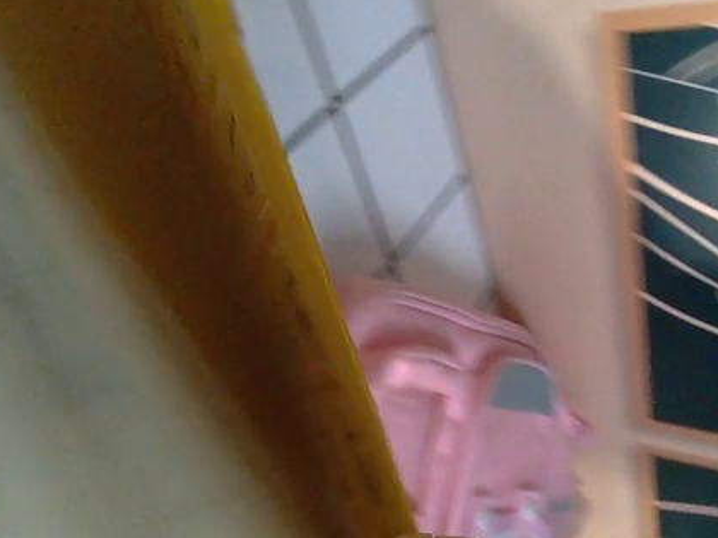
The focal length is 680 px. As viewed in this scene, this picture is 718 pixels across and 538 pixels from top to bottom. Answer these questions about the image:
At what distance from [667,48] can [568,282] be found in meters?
0.177

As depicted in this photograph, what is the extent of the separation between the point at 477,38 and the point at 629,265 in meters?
0.173

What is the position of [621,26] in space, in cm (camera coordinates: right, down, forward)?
(13.4, -12.4, 34.5)

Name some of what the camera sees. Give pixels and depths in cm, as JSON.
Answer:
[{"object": "bag", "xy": [470, 424], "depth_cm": 37.3}]

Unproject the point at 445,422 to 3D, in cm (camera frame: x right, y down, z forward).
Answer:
(4.6, 8.2, 35.4)

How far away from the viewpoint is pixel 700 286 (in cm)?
41.2

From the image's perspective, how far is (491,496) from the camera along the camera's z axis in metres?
0.417

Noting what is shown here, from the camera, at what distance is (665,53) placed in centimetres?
34.1

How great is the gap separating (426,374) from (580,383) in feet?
0.803

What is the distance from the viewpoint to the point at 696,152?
0.362 meters

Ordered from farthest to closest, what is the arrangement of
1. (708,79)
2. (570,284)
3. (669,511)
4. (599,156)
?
(669,511)
(570,284)
(599,156)
(708,79)

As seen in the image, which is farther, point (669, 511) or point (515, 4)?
point (669, 511)

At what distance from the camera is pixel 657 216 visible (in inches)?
15.68

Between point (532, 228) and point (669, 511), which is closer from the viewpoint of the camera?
point (532, 228)

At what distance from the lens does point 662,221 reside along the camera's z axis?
1.309 ft

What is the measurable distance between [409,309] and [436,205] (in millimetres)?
114

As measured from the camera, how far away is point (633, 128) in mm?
374

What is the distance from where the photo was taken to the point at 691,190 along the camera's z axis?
14.84 inches
